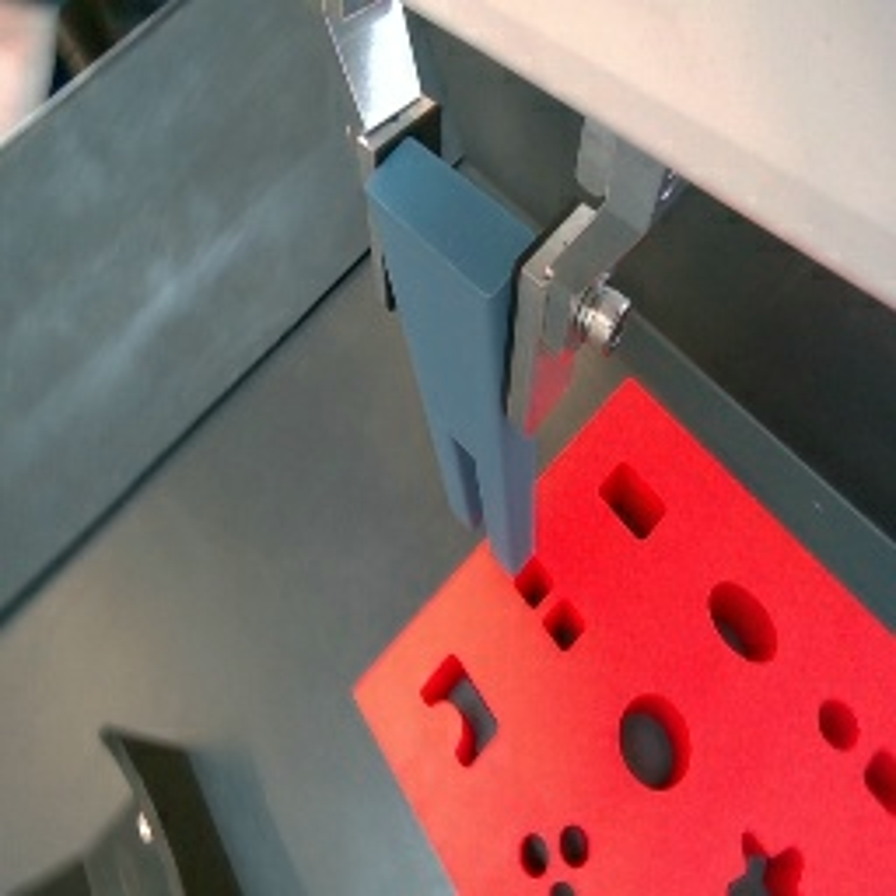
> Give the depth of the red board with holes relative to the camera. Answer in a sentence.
The red board with holes sits 28 cm from the camera.
